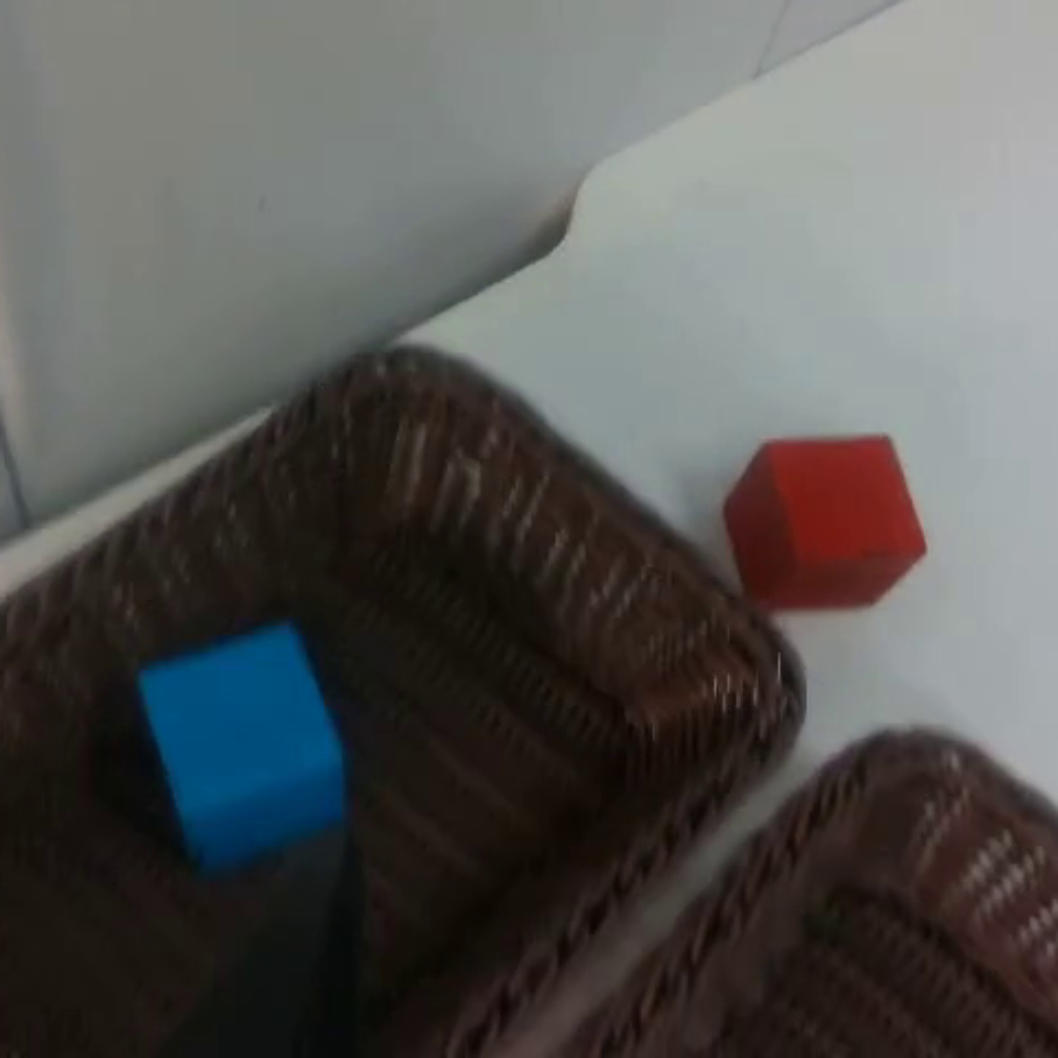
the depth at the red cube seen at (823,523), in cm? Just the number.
47.2
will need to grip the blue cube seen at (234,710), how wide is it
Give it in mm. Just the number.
49
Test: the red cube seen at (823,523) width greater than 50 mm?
Yes.
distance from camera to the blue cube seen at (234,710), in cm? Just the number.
39.1
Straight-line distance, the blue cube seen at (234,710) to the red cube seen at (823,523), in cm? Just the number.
21.8
